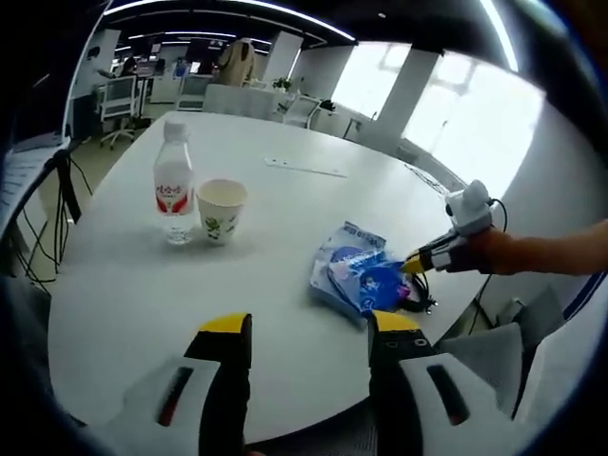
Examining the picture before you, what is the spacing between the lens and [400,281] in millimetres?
306

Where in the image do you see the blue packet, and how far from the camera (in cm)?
(357, 278), 28.3 cm

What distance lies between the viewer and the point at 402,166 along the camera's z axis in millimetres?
1354

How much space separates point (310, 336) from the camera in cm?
22.7

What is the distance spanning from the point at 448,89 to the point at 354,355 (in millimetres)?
3312

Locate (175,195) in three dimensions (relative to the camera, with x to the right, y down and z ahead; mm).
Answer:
(-154, -38, 203)

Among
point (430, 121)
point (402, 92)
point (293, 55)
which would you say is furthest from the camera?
point (293, 55)

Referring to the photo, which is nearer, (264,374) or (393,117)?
(264,374)

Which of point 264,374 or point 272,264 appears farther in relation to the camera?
point 272,264

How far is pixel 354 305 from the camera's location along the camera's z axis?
9.99 inches

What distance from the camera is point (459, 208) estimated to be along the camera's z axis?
0.771 feet

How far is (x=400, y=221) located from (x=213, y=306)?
0.554 meters

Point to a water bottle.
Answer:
[174, 187]

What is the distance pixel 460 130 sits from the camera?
1817 mm

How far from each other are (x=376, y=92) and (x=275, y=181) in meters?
3.754

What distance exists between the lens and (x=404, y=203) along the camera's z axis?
2.361ft

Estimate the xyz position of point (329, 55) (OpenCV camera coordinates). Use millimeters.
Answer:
(638, -4620, 3880)

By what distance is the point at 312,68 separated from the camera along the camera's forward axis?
4517 mm

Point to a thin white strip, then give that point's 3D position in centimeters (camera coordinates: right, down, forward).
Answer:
[306,171], at (0.8, -17.3, 60.4)

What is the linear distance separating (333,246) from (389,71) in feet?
13.062

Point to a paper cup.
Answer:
(221, 209)

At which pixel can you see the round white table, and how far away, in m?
(143, 285), 0.189 m
